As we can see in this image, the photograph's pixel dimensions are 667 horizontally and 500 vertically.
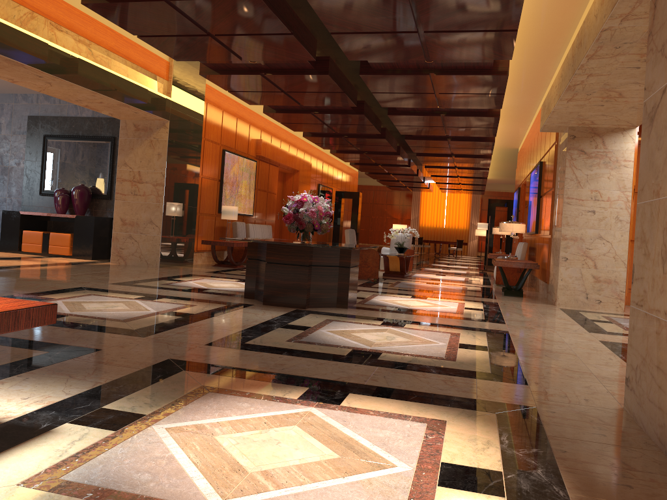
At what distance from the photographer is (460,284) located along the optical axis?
11579 millimetres

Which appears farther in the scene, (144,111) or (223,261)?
(223,261)

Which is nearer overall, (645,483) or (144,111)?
(645,483)

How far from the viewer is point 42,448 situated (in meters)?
2.23

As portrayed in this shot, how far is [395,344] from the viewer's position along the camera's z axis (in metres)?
4.81

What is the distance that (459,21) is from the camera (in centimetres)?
628

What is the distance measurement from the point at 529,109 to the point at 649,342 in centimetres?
1205

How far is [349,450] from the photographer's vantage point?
2.42 metres

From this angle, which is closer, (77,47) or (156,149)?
(77,47)

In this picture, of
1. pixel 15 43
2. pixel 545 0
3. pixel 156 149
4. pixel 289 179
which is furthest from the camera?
pixel 289 179

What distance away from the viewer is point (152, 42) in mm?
7800

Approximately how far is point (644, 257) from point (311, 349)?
2370mm

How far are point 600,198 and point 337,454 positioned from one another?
24.8 ft

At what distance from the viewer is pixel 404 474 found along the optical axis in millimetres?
2211

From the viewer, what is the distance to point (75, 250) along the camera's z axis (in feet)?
37.5

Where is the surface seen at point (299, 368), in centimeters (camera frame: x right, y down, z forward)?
(-22, 93, 376)

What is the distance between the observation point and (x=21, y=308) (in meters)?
2.21

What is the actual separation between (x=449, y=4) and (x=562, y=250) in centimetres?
454

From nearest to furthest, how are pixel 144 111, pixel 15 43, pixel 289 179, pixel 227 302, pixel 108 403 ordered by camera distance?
pixel 108 403 → pixel 227 302 → pixel 15 43 → pixel 144 111 → pixel 289 179

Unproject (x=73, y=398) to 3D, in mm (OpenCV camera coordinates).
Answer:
(-1283, 847, 2845)

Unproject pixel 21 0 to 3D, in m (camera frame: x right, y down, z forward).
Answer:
(-3.92, -2.84, 7.24)

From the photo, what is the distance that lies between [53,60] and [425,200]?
27449 mm

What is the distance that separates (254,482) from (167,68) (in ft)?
32.2
